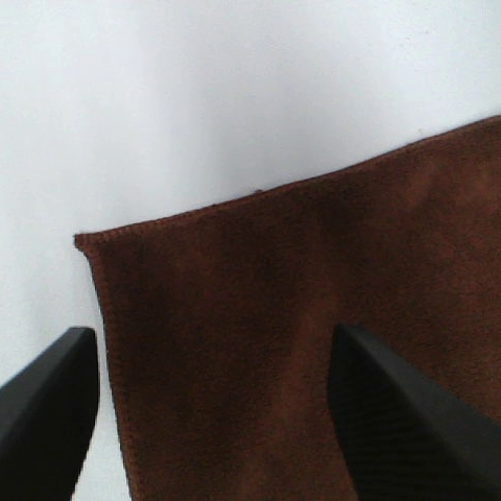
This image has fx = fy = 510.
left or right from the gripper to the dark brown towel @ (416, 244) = right
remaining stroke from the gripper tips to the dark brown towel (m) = 0.08
